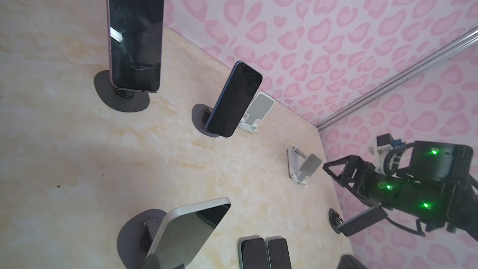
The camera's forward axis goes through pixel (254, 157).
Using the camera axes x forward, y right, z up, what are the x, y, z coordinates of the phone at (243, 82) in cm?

(36.7, -1.0, 14.2)

